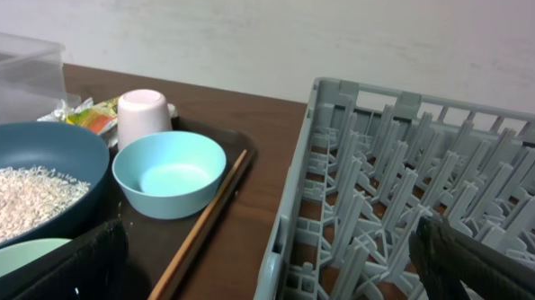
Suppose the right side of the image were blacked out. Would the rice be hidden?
no
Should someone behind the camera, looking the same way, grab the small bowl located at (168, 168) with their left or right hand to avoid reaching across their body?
left
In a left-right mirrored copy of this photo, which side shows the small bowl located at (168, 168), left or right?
right
